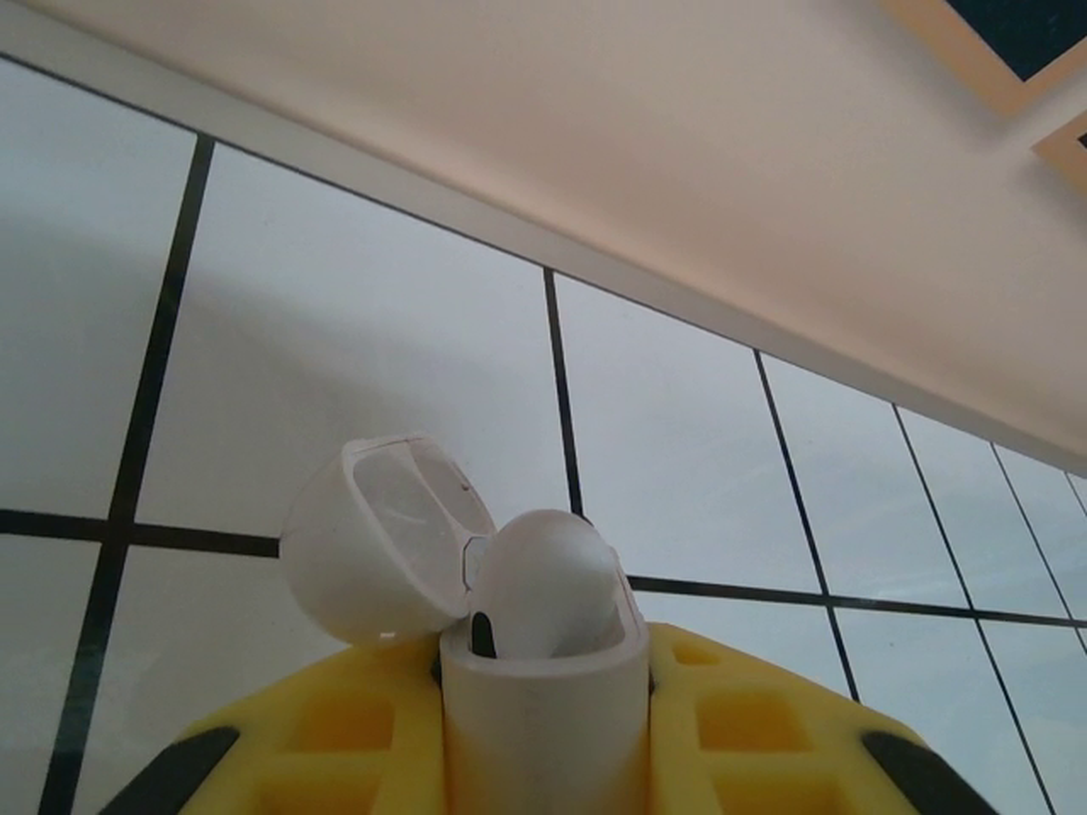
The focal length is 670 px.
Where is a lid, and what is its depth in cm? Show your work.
Position in the image: (379, 530)
Opposite edges: (317, 473), (461, 617)
Size in pixels = √((461 − 317)² + (617 − 473)²) = 204 px
Actual size ≈ 2.1 cm
Distance from the camera = focal length × actual size ÷ size in pixels = 670 × 2.1 ÷ 204 = 6.9 cm
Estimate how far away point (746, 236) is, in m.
0.265
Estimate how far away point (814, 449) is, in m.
0.256
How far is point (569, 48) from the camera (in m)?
0.191
